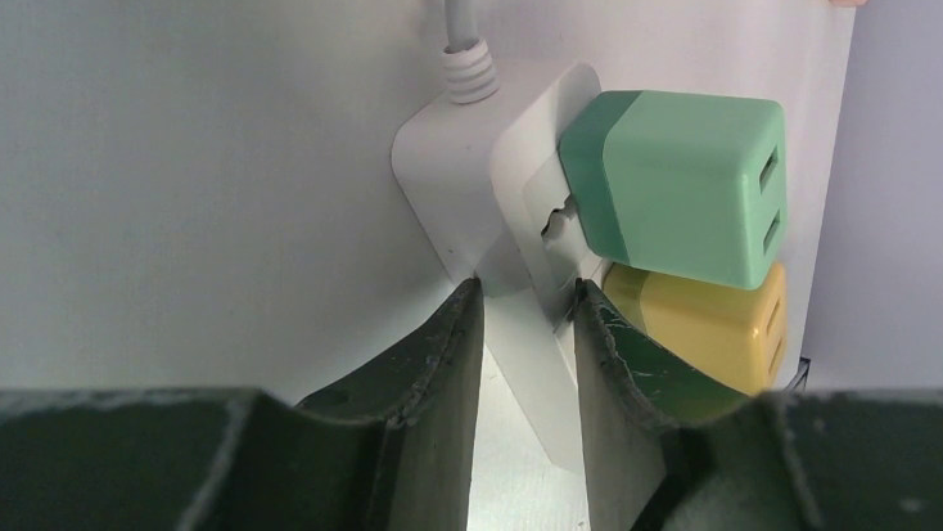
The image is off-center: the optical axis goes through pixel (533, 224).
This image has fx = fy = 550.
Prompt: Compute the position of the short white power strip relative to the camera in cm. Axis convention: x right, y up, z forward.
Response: [-1.2, 1.3, 11.6]

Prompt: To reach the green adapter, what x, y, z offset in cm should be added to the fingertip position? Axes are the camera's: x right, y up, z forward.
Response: [3.0, 3.1, -3.7]

